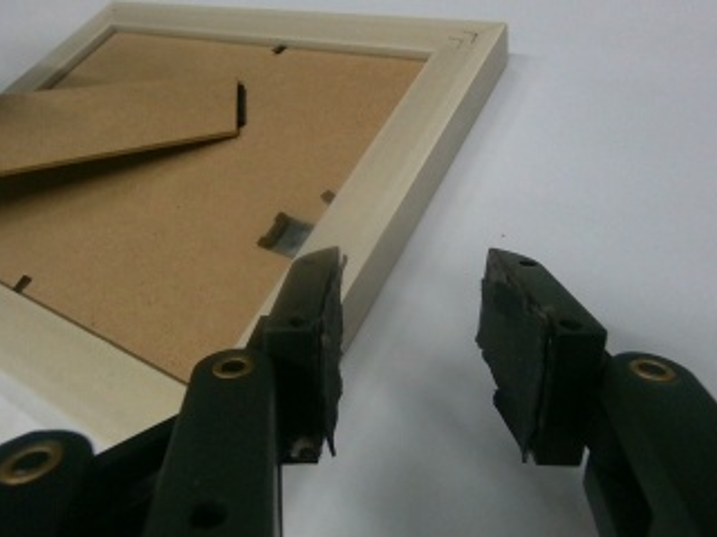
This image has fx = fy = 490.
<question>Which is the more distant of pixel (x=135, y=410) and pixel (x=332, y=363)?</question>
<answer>pixel (x=135, y=410)</answer>
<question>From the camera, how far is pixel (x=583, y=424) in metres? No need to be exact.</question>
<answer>0.07</answer>
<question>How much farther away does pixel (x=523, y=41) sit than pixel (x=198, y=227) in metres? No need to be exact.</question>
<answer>0.04</answer>
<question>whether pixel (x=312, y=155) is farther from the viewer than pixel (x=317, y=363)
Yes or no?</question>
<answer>Yes.</answer>
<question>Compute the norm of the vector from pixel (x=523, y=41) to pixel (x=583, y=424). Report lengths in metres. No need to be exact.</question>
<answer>0.20</answer>
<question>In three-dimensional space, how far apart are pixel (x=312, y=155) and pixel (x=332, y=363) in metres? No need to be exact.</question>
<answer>0.11</answer>
